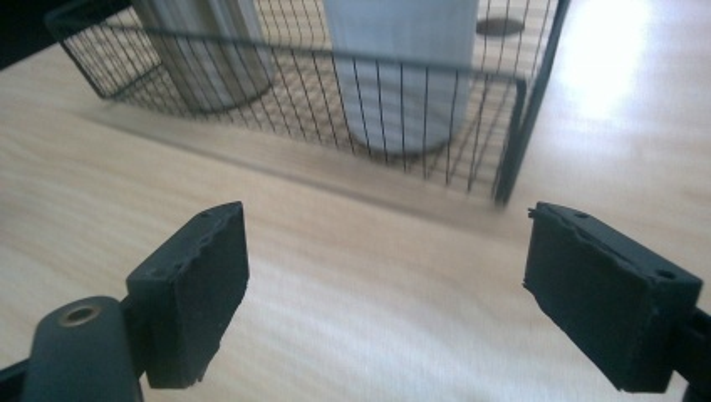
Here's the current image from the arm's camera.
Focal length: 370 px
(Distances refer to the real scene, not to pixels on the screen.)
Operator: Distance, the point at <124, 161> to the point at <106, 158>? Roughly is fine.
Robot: Approx. 2 cm.
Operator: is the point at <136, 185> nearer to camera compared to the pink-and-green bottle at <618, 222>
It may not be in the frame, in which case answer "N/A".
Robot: N/A
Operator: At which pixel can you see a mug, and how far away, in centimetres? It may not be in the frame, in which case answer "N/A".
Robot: <403, 76>, 19 cm
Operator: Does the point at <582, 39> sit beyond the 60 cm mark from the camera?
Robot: No.
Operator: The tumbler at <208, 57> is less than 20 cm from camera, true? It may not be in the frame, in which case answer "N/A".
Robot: No.
